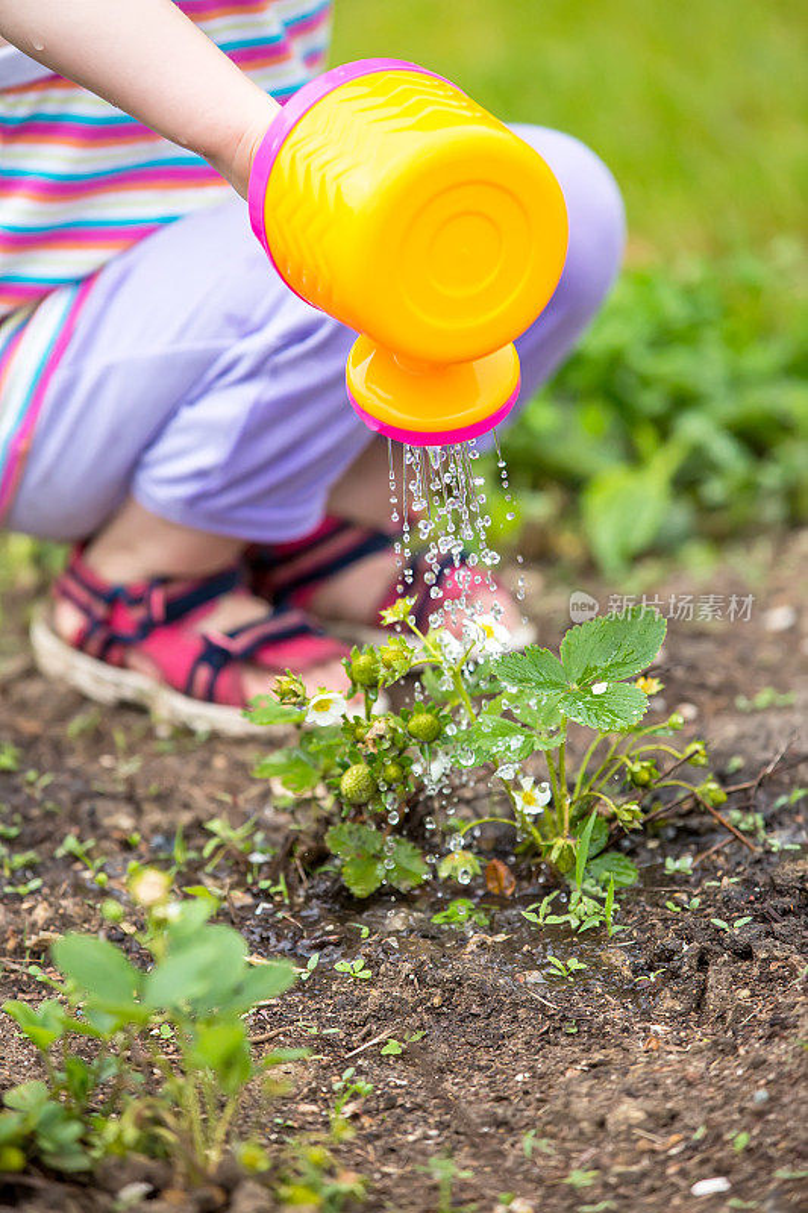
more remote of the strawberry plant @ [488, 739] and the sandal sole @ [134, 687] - The sandal sole
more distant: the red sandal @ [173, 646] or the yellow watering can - The red sandal
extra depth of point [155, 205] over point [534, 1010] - 16.2 centimeters
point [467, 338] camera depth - 71.6 centimeters
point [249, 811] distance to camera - 89.7 centimeters
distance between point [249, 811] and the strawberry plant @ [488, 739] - 17.2 centimeters
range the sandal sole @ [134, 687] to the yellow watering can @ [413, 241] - 36.2 centimeters
